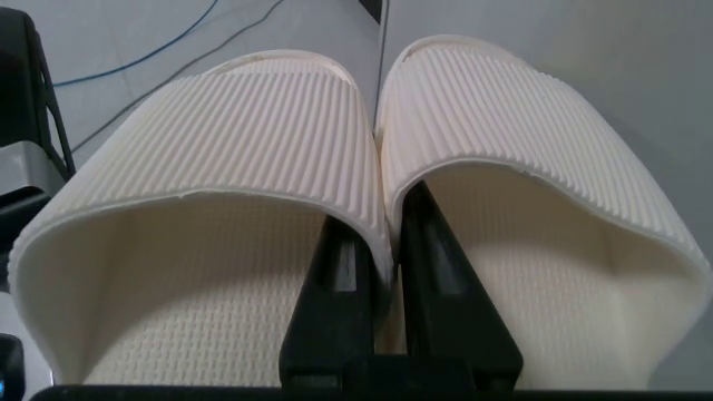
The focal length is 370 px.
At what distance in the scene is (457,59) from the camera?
0.533 feet

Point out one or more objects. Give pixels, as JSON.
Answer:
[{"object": "white slippers", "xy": [256, 145]}]

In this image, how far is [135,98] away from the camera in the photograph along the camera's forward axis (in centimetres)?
90.1
